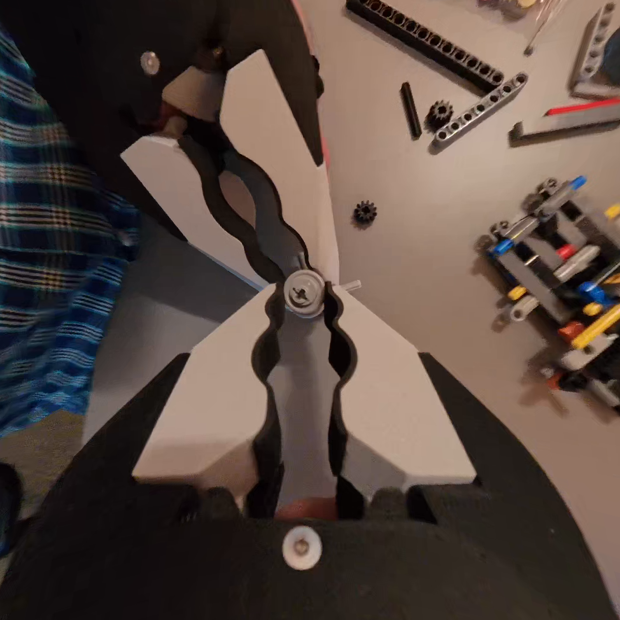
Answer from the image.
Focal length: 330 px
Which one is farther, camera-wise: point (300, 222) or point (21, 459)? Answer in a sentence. My answer is point (21, 459).
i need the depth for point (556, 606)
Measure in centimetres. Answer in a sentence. That's 4.6cm.
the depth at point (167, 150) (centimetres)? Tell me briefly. Around 12.8cm.
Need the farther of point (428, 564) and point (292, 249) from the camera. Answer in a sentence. Point (292, 249) is the farther one.
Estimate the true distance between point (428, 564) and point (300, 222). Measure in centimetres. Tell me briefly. Close to 12.1cm.
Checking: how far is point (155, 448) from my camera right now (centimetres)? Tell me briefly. Depth: 6.7cm.
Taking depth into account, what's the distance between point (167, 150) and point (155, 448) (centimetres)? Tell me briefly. Straight line: 11.0cm.
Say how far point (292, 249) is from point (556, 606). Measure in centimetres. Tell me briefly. ~18.3cm
